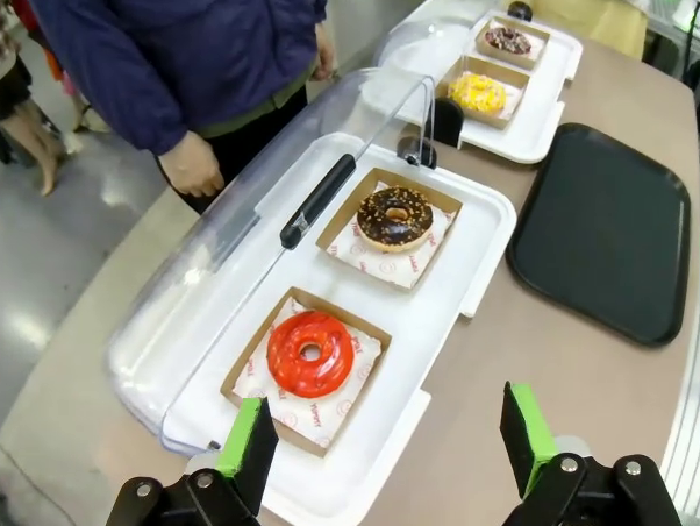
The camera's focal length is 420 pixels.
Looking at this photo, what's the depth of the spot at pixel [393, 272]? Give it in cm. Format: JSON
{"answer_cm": 50.1}
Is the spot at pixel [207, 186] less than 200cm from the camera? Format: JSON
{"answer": true}
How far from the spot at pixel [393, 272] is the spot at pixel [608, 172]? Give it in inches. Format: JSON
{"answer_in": 15.3}
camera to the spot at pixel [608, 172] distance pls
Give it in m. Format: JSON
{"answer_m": 0.561}
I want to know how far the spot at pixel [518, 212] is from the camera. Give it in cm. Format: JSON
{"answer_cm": 53.5}
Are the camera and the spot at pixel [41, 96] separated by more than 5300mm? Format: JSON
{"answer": false}
